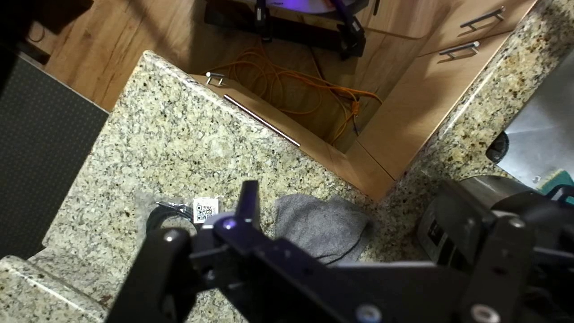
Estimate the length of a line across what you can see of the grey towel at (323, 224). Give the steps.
Real span ≈ 21.2 cm
Opposite edges: (278, 198), (364, 248)
Apparent span = √((364 - 278)² + (248 - 198)²) = 99 px
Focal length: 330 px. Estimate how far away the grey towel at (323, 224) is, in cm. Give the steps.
Depth = focal length · real span / apparent span = 330 · 21.2 / 99 = 70.7 cm
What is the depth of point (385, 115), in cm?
127.4
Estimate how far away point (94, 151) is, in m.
0.680
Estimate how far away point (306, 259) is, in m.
0.090
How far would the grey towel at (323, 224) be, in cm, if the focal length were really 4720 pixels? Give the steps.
Depth = focal length · real span / apparent span = 4720 · 21.2 / 99 = 1010.7 cm
